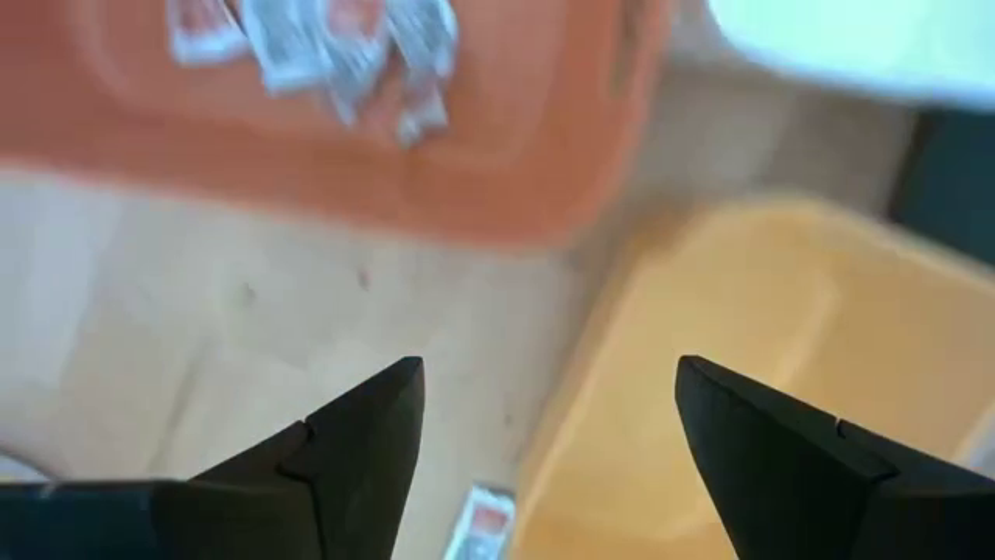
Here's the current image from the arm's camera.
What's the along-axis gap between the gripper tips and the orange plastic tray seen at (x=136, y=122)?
~3.3 inches
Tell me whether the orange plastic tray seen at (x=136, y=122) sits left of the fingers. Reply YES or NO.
YES
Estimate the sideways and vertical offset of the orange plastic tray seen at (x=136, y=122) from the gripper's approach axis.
left by 5.4 inches / up by 1.9 inches
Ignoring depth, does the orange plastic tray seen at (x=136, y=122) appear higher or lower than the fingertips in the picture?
higher
